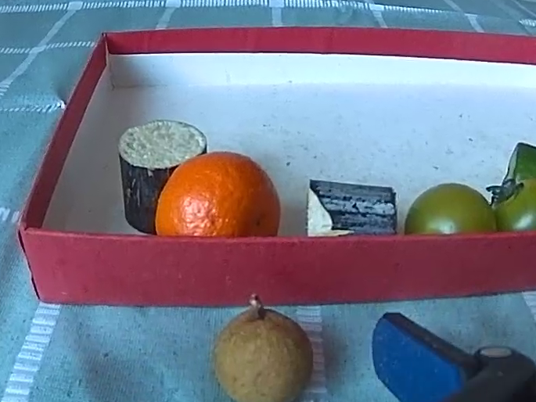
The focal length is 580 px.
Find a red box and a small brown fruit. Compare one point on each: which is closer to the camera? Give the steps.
Red box: at (471, 91), depth ≈ 32.0 cm
Small brown fruit: at (262, 352), depth ≈ 14.6 cm
Comparison: 14.6 < 32.0
Answer: small brown fruit
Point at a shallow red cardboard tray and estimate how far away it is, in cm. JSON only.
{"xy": [75, 267], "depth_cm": 18.1}
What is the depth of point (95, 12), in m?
0.481
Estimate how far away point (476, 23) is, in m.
0.448
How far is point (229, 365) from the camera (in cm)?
14.8
